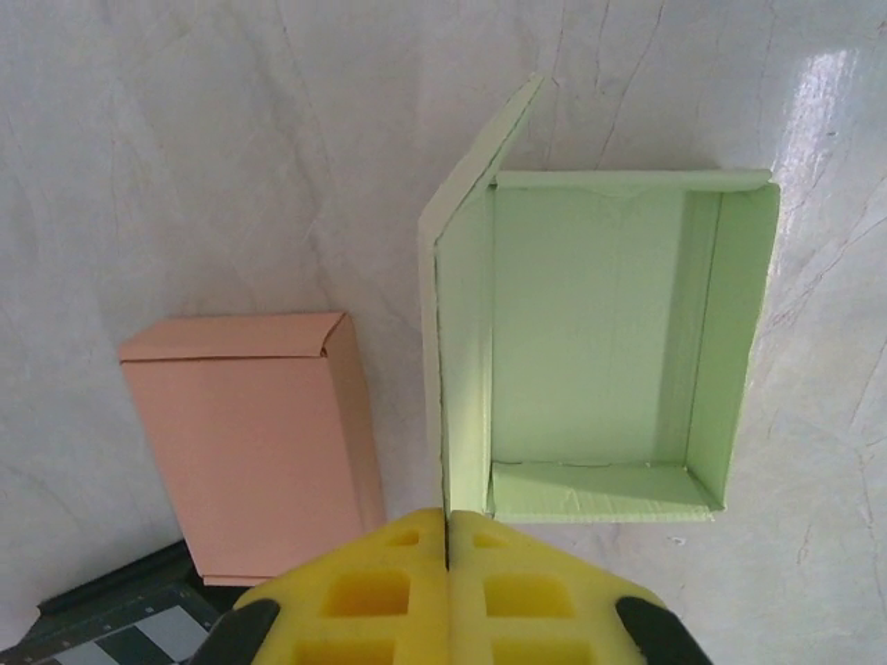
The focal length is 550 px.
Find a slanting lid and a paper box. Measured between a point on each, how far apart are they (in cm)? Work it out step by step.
Slanting lid: pixel (284, 335), depth ~ 25.2 cm
Paper box: pixel (592, 298), depth ~ 25.6 cm
Offset in the image plane ~ 14.5 cm
Depth offset = 25.6 - 25.2 = 0.4 cm
Distance = sqrt(offset in the image plane**2 + depth offset**2) = sqrt(14.5**2 + 0.4**2) = 14.5 cm
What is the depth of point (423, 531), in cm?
8.1
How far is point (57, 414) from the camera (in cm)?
32.5
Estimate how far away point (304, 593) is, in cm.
6.5
